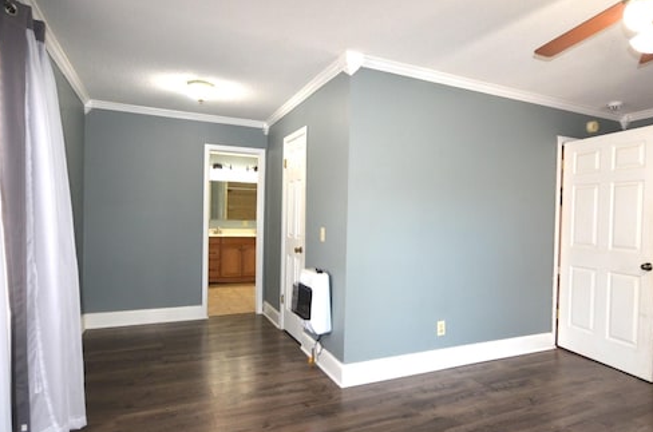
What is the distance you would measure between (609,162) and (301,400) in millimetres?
3275

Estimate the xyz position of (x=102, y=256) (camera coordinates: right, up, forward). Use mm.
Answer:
(-2474, -447, 4318)

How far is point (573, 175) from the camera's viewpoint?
11.6 feet

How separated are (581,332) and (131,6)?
4.39 meters

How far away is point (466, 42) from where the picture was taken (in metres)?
2.48

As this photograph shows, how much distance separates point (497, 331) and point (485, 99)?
211 cm

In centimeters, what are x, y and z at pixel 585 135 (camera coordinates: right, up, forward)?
(273, 84, 379)

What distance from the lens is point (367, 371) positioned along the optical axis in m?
2.86

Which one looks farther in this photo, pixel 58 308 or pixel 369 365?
pixel 369 365

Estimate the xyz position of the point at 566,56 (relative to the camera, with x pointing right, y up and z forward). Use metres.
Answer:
(1.75, 1.16, 2.63)

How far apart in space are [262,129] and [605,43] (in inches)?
144

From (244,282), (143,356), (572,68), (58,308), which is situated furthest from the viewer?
(244,282)

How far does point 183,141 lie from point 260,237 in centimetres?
149

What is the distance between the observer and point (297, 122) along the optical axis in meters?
3.85

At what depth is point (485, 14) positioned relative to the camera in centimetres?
213

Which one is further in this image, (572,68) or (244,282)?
(244,282)

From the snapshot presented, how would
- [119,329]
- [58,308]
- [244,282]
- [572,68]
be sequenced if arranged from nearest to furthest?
[58,308], [572,68], [119,329], [244,282]

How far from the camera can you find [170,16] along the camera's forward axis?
235 centimetres

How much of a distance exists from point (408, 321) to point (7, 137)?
109 inches

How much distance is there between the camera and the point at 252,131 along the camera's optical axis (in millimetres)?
4883

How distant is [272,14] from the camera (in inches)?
88.7

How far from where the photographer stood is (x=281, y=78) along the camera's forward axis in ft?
10.8

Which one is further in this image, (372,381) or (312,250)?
(312,250)
